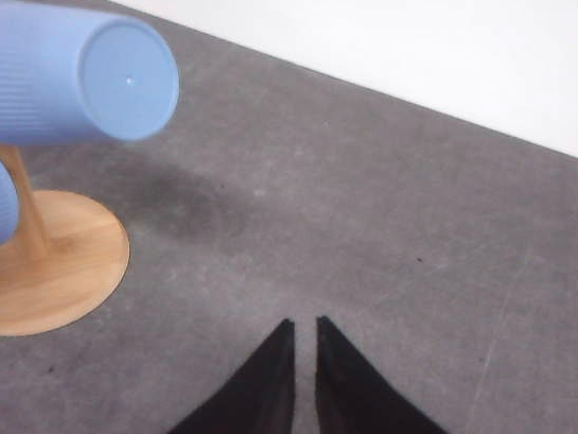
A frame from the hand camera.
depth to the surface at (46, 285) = 0.403 metres
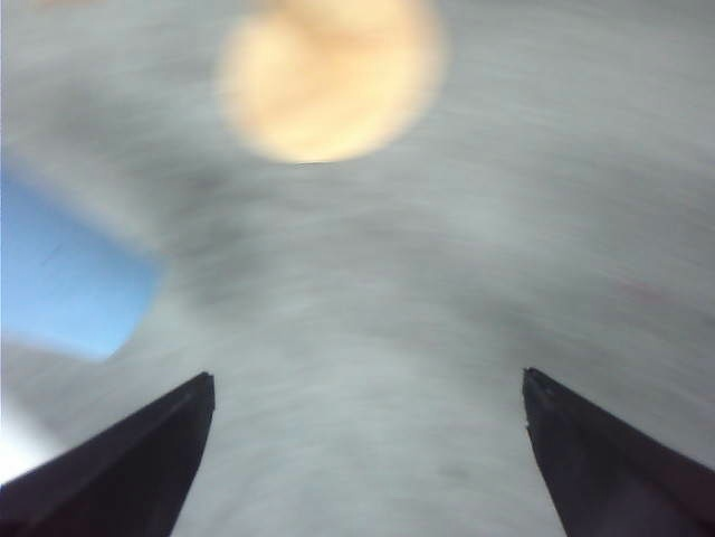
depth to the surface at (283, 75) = 0.364 metres
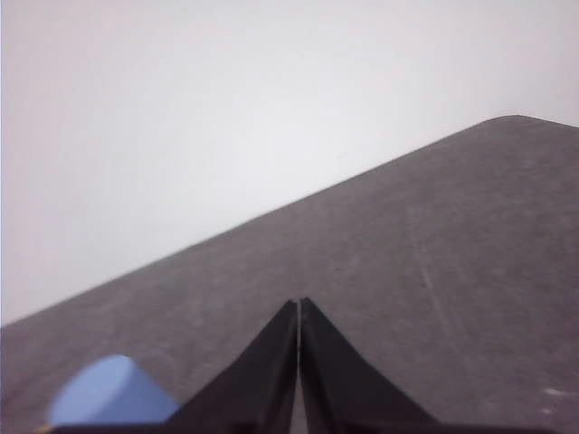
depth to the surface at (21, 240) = 0.741 metres
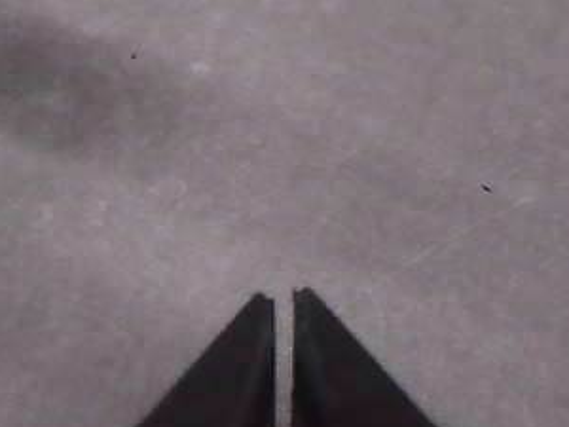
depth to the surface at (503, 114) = 0.543 metres
